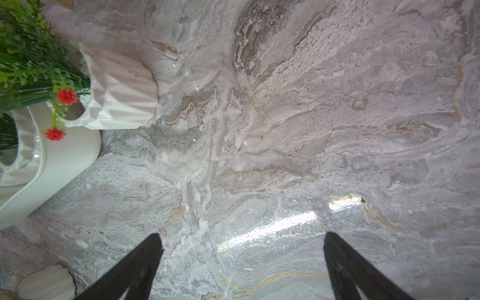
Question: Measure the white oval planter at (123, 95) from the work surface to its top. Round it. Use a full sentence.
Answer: The white oval planter at (123, 95) stands 8 cm high.

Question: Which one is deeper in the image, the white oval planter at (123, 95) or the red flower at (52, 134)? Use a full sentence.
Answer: Of the two, the red flower at (52, 134) and the white oval planter at (123, 95), the farther is the white oval planter.

